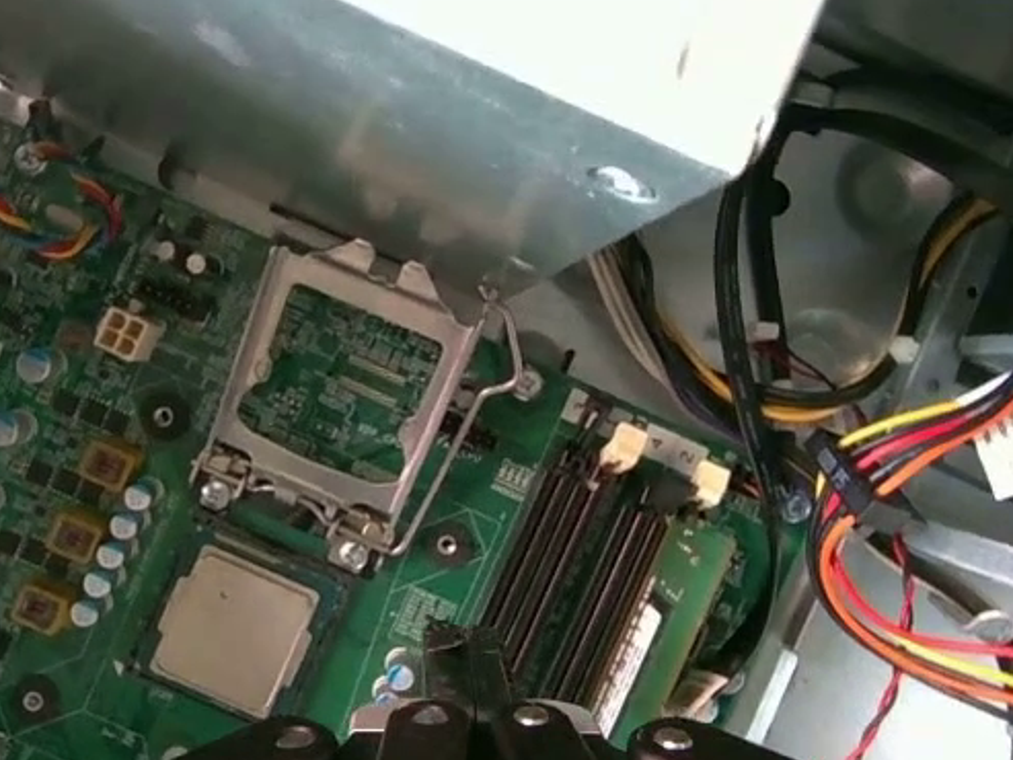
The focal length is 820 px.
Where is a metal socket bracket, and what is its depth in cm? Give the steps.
Location: (338, 272)
Edge pixels: (241, 346), (443, 416)
Size in the image = √((443 - 241)² + (416 - 346)²) = 214 px
True size ≈ 4.7 cm
Distance = focal length · true size / size in the image = 820 · 4.7 / 214 = 18.0 cm
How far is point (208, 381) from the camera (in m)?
0.20
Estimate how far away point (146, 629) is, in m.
0.19
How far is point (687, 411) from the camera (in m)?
0.20
